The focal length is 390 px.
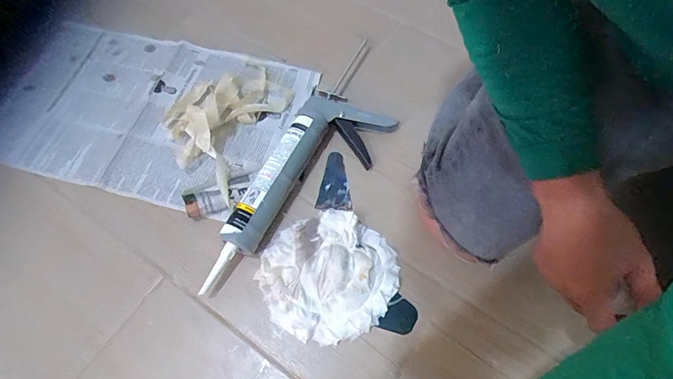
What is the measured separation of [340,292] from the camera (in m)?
0.513

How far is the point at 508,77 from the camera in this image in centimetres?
37.8

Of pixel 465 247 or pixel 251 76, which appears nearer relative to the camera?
pixel 465 247

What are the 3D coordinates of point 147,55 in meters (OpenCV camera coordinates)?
(-0.347, -0.245, 0.714)

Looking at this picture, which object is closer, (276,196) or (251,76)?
(276,196)

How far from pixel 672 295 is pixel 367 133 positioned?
1.472 ft

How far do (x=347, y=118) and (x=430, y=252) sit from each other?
0.246 m

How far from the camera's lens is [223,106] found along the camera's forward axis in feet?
2.068

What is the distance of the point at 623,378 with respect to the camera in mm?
234

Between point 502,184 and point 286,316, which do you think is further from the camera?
point 286,316

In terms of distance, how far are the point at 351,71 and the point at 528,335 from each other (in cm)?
49.7

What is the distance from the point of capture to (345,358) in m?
0.490

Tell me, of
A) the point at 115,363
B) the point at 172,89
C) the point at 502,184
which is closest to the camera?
the point at 502,184

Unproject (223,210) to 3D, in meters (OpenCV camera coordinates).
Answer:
(-0.167, 0.031, 0.573)

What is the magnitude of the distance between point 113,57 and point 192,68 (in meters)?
0.154

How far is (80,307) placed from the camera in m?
0.549

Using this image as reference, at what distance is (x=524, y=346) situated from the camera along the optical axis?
0.498m

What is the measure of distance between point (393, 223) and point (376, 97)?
0.224 m

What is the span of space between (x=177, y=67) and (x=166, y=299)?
0.422 m

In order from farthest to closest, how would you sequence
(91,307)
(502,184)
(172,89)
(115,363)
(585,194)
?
1. (172,89)
2. (91,307)
3. (115,363)
4. (502,184)
5. (585,194)

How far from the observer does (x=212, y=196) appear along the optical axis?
0.569 m

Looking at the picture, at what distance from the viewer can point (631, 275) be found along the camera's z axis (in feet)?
1.170

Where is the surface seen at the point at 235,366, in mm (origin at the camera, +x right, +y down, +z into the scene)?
(-128, 224, 491)
